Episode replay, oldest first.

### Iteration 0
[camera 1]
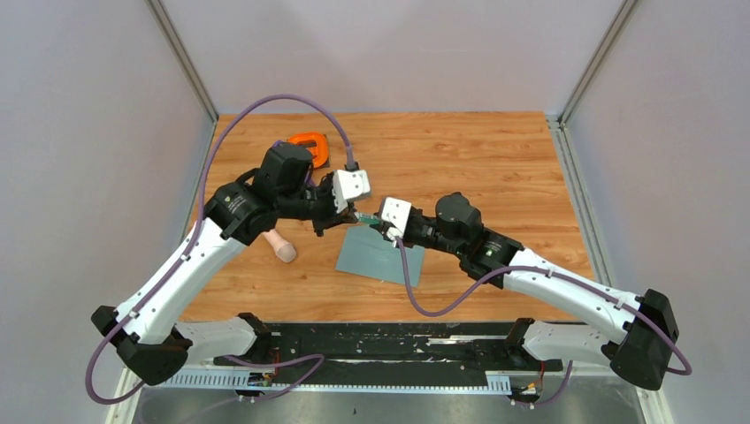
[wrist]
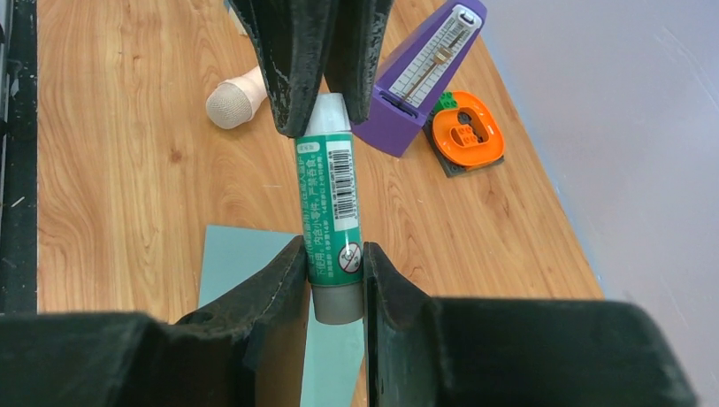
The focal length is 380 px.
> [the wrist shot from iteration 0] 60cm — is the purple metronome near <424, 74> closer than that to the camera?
Yes

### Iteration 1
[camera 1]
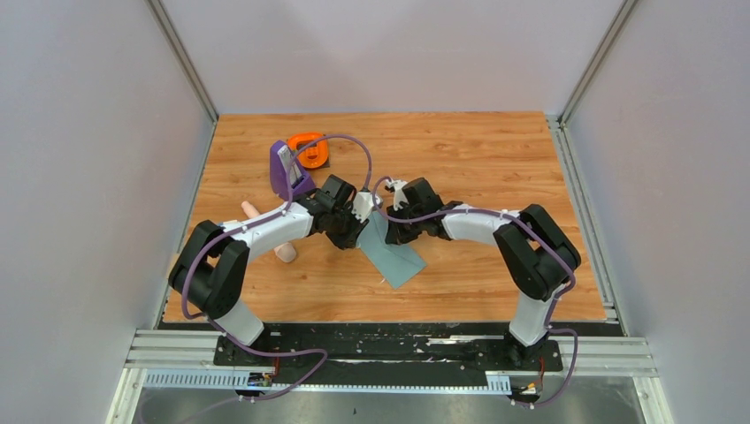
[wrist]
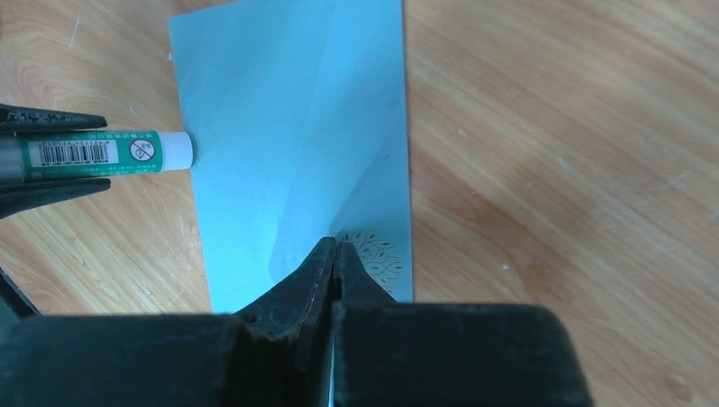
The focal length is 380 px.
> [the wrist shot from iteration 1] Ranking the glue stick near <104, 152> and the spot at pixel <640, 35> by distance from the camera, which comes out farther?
The glue stick near <104, 152>
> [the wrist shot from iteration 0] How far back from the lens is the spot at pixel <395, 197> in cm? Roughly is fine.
Roughly 50cm
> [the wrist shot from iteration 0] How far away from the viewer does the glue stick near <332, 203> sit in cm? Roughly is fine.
Roughly 12cm
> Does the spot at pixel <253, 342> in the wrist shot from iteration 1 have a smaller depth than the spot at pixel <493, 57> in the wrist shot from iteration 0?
Yes
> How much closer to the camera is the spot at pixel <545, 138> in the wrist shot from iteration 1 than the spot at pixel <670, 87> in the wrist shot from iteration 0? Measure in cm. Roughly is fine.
39cm
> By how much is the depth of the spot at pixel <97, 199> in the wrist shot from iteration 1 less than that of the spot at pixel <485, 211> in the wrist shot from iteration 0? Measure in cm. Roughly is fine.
34cm
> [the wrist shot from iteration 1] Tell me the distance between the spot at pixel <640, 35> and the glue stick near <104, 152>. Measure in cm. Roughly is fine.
Roughly 19cm
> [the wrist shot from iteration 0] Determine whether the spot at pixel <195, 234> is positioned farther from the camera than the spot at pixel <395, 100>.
No
